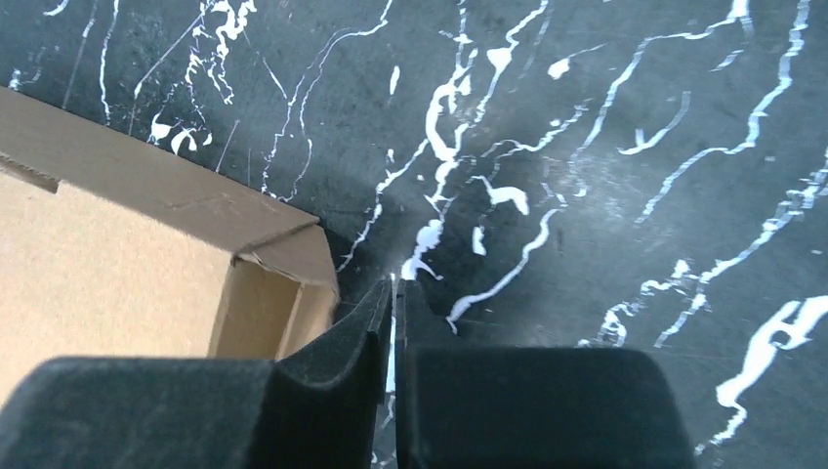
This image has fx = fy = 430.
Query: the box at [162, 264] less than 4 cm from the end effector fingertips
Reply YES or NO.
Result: NO
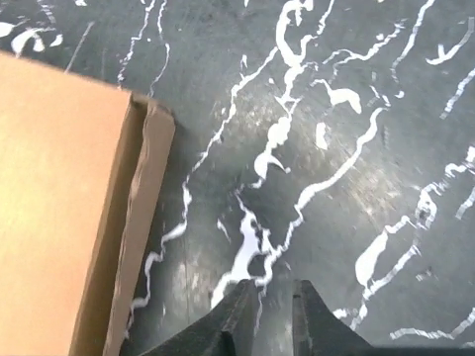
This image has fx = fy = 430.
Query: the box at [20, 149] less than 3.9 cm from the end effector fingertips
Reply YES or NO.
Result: NO
